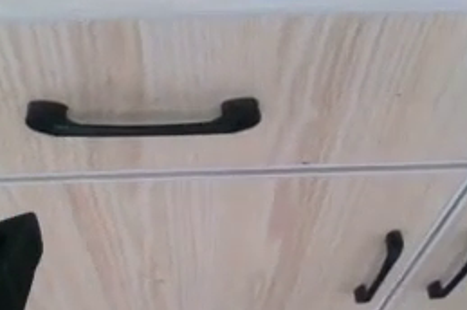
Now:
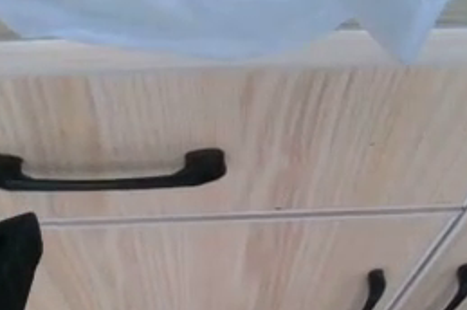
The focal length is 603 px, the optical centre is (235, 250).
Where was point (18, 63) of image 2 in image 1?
[75, 5]
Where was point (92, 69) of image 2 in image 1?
[143, 12]
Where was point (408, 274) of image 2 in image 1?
[425, 235]
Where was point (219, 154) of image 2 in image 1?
[253, 103]
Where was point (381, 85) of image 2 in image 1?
[411, 32]
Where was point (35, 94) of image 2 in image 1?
[87, 38]
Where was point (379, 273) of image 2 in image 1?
[397, 234]
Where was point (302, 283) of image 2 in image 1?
[322, 245]
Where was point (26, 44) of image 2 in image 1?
out of view
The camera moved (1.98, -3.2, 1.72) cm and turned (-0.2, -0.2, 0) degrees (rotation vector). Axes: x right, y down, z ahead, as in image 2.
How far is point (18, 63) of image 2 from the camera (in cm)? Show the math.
Match in image 1: (75, 5)
Lens distortion: small
Without the rotation = (75, 5) rotated by (0.2, 0.2, 0) degrees = (77, 3)
Shift in y = 3 - 63 = -60 px
Pixels from centre = 3 - 250 = -247 px
Depth = (focal length * move down - pixels from centre * move ahead) / shift = (603 * (-3.2) - (-247) * 1.72) / (-60) = (-1929.6 - (-424.84)) / (-60) = -1504.76 / (-60) = 25.1 cm
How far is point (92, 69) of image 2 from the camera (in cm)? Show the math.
Match in image 1: (143, 12)
Lens distortion: small
Without the rotation = (143, 12) rotated by (0.2, 0.2, 0) degrees = (145, 10)
Shift in y = 10 - 69 = -59 px
Pixels from centre = 10 - 250 = -240 px
Depth = (focal length * move down - pixels from centre * move ahead) / shift = (603 * (-3.2) - (-240) * 1.72) / (-59) = (-1929.6 - (-412.8)) / (-59) = -1516.8 / (-59) = 25.7 cm
